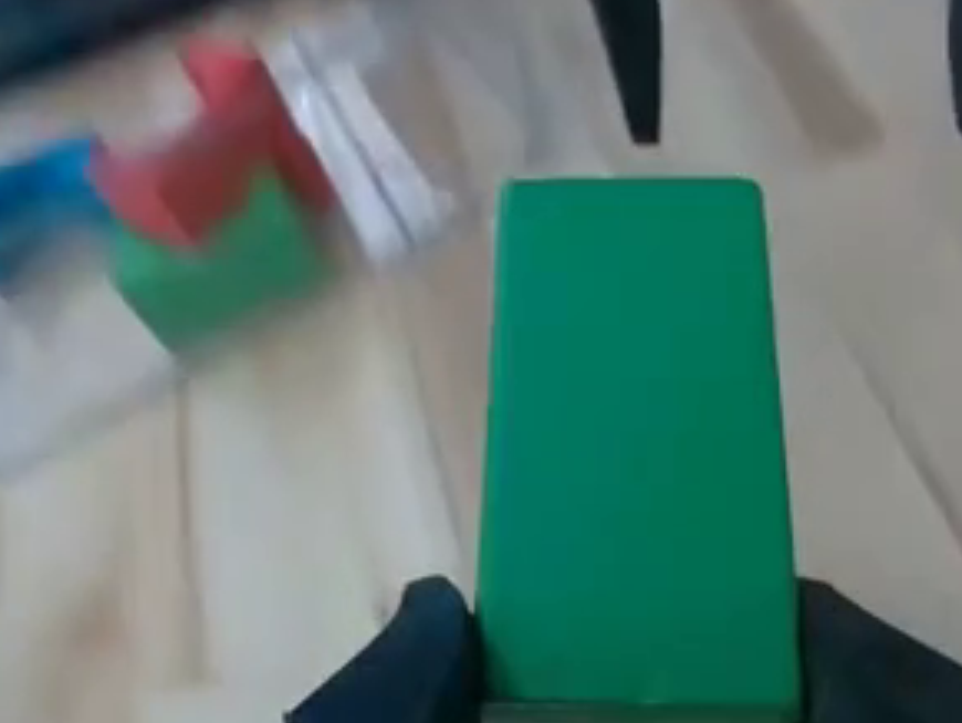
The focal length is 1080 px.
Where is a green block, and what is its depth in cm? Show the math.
Location: (635, 462)
Edges: (485, 477), (787, 477)
Apparent span = 787 − 485 = 302 px
Actual span ≈ 3.0 cm
Depth = focal length × actual span / apparent span = 1080 × 3.0 / 302 = 10.7 cm
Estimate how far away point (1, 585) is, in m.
0.33
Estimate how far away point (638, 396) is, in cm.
10.9
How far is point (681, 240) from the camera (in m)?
0.12
